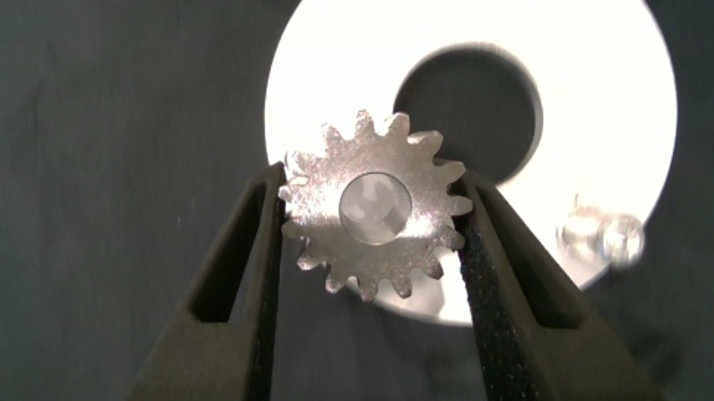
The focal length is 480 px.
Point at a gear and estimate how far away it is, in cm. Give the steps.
Location: (396, 208)
Edges: (364, 110), (384, 279)
Span in pixels = sqrt((384 - 364)^2 + (279 - 110)^2) = 170 px
True span ≈ 3.6 cm
Distance from the camera = focal length * true span / span in pixels = 480 * 3.6 / 170 = 10.2 cm
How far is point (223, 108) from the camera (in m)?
0.17
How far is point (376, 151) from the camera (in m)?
0.10
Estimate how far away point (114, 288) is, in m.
0.17
